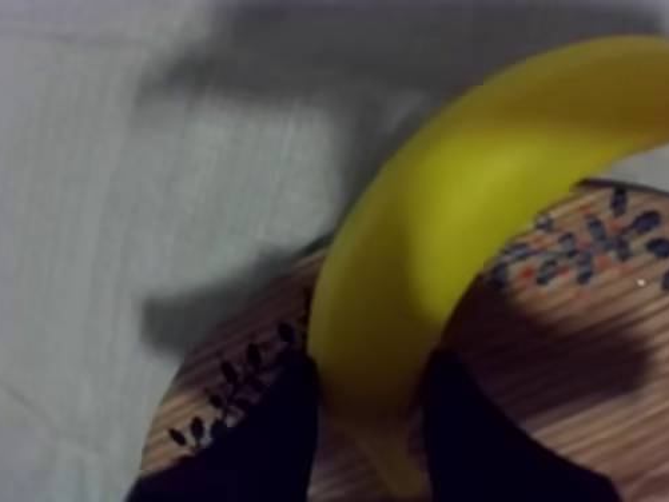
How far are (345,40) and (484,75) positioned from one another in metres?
0.041

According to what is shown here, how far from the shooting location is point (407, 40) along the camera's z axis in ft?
0.455

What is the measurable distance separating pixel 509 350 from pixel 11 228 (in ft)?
0.621

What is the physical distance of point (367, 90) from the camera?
143 mm

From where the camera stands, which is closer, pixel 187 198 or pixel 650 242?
pixel 650 242

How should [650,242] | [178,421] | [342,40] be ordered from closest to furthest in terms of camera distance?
[650,242]
[342,40]
[178,421]

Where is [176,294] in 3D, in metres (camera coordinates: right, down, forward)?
(-0.052, 0.014, 0.164)

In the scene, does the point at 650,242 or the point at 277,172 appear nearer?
the point at 650,242

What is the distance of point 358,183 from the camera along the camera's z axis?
146 mm

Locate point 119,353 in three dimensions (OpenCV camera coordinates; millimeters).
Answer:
(-78, 36, 174)

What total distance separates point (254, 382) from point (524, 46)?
0.126m

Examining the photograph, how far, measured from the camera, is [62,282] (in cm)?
17.7

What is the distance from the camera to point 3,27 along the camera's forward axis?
0.174 meters

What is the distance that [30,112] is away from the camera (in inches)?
6.81

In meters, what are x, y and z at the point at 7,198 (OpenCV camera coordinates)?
(-0.134, -0.021, 0.180)

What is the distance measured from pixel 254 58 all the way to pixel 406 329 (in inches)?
3.62

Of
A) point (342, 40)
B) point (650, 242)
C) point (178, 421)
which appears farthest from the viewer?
point (178, 421)

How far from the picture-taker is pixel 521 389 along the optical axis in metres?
0.140

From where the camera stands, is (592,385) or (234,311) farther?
(234,311)

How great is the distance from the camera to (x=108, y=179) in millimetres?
166

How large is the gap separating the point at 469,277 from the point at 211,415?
0.308 feet

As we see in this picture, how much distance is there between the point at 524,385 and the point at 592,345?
23 millimetres

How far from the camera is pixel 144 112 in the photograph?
6.30 inches
